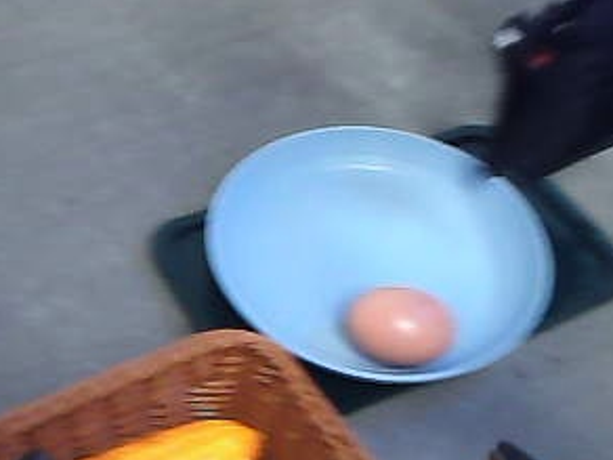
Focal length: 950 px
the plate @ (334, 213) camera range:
626 millimetres.
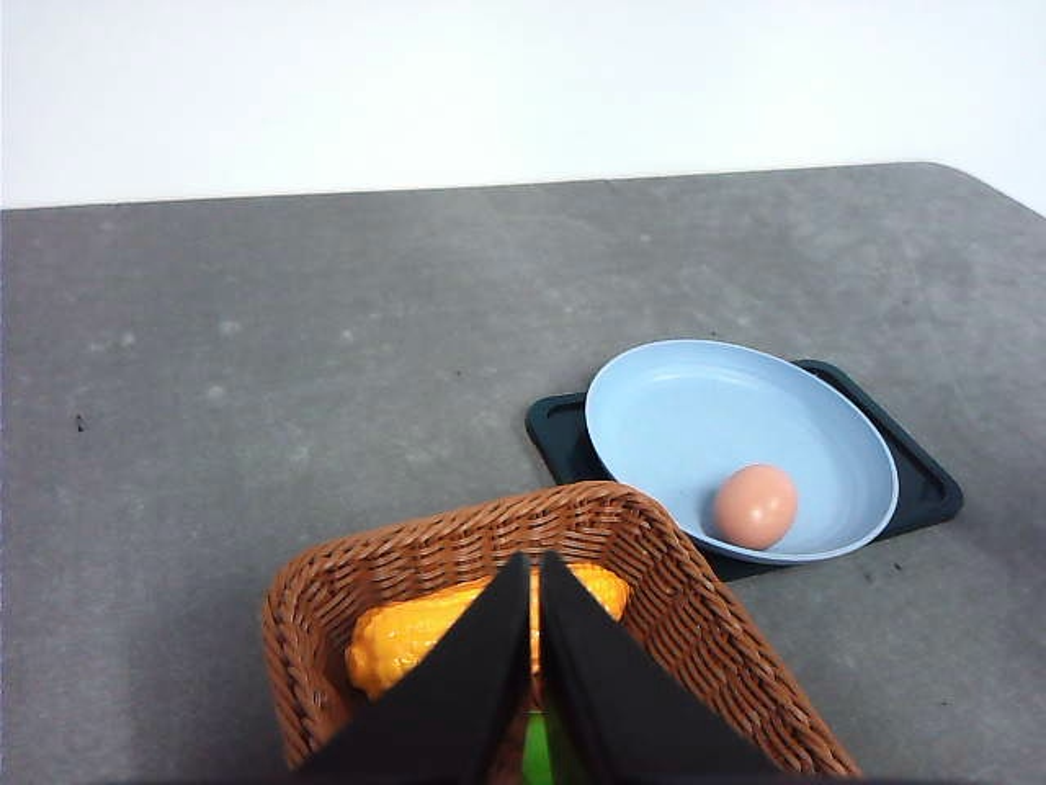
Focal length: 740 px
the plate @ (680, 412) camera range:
539 millimetres.
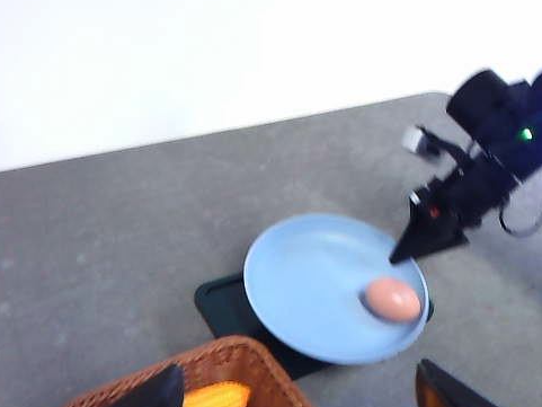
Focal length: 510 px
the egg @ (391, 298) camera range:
594 millimetres.
